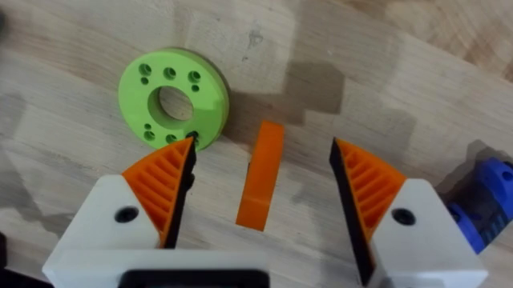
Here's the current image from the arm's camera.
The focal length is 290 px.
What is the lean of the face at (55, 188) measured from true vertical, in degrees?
90
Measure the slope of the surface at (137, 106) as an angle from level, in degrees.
2
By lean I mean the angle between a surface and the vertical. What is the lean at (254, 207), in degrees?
63
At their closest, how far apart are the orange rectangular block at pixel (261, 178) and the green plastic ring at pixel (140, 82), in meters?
0.028
